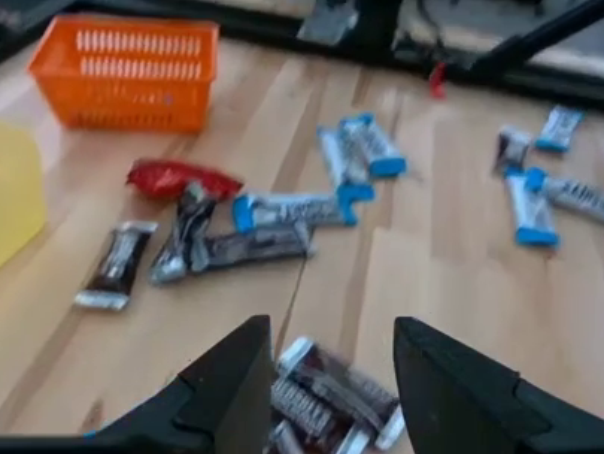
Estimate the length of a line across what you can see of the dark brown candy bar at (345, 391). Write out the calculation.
Actual size ≈ 7.5 cm
Endpoints: (288, 348), (400, 432)
Apparent size = √((400 − 288)² + (432 − 348)²) = 140 px
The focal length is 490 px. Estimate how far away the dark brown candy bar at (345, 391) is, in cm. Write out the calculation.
Distance from the camera = focal length × actual size / apparent size = 490 × 7.5 / 140 = 26.2 cm
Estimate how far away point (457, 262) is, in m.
0.36
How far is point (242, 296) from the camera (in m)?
0.31
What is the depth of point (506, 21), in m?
0.81
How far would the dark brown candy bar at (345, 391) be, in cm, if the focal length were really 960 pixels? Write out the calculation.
Distance from the camera = focal length × actual size / apparent size = 960 × 7.5 / 140 = 51.4 cm
